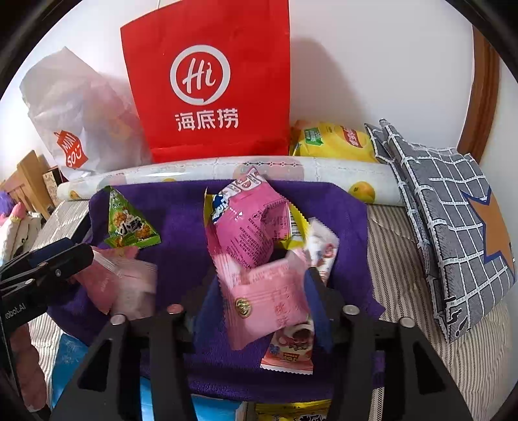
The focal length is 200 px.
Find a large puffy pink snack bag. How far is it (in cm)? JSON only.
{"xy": [249, 223], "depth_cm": 14.6}
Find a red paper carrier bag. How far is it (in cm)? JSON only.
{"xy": [207, 81], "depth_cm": 19.3}
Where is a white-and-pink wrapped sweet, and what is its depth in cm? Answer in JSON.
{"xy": [291, 347], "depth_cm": 11.9}
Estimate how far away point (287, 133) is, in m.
0.25
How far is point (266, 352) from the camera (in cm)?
12.4
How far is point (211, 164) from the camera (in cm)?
23.1
